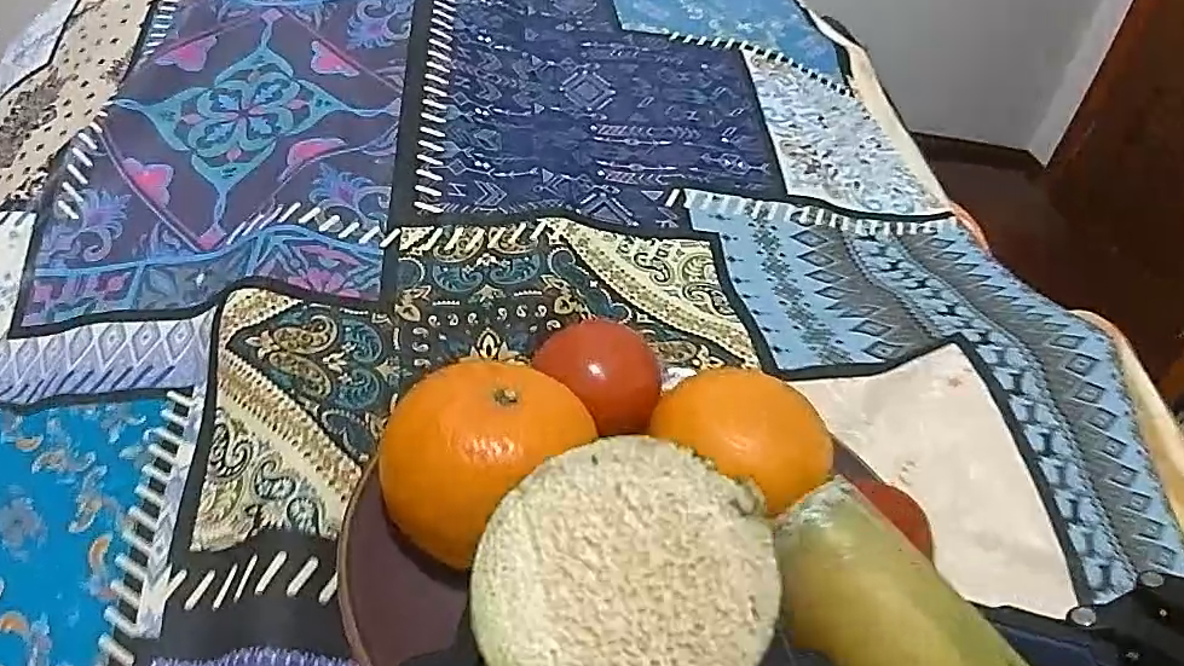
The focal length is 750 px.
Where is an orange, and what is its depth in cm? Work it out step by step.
Position in the image: (475, 427)
Opposite edges: (395, 523), (541, 372)
Size in the image = √((541 - 395)² + (523 - 372)²) = 210 px
Physical size ≈ 6.3 cm
Distance from the camera = focal length · physical size / size in the image = 750 · 6.3 / 210 = 22.5 cm
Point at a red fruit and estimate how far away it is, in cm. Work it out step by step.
Position in the image: (610, 368)
Opposite edges: (565, 327), (650, 415)
Size in the image = √((650 - 565)² + (415 - 327)²) = 122 px
Physical size ≈ 4.3 cm
Distance from the camera = focal length · physical size / size in the image = 750 · 4.3 / 122 = 26.4 cm
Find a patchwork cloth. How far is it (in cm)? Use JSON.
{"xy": [59, 372], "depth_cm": 25.1}
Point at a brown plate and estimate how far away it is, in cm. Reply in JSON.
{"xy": [402, 607], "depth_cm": 20.4}
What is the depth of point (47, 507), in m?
0.207
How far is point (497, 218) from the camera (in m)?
0.349
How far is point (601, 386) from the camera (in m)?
0.248
